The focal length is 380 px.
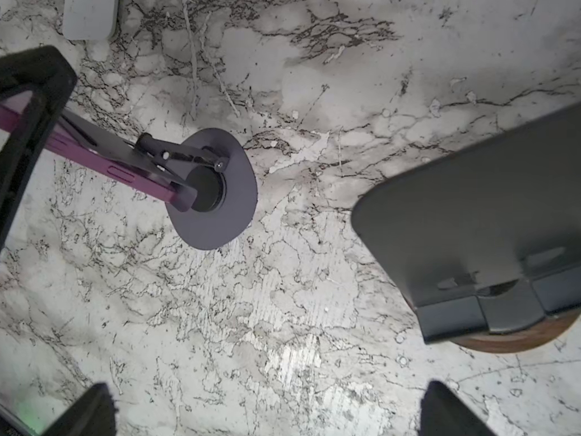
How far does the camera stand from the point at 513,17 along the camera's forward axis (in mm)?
206

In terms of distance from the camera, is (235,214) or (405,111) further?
(235,214)

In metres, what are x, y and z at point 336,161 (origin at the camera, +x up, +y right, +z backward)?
(0.035, 0.029, -0.248)

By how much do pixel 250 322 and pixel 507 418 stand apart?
0.531 feet

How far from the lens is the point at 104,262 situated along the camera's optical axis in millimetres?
336

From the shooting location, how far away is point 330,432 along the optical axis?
25.9cm

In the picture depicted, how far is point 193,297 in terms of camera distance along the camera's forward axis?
29.8cm

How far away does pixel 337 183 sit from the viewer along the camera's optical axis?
9.76 inches

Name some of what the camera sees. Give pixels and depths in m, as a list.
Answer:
- purple phone (114, 169): 0.179 m
- empty dark stand (511, 189): 0.098 m
- phone stand (224, 225): 0.282 m

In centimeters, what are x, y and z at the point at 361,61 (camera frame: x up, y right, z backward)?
(9.3, 4.4, -23.8)

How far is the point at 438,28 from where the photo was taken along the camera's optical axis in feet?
0.723

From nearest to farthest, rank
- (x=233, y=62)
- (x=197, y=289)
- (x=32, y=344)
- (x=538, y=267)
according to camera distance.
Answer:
(x=538, y=267) < (x=233, y=62) < (x=197, y=289) < (x=32, y=344)

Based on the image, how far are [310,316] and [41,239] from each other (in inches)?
11.55

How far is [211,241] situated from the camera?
28.8cm

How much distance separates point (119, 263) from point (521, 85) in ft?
1.048

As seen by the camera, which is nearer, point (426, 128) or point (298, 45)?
point (426, 128)

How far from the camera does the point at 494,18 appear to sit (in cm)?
21.0

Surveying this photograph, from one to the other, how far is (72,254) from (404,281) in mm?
330
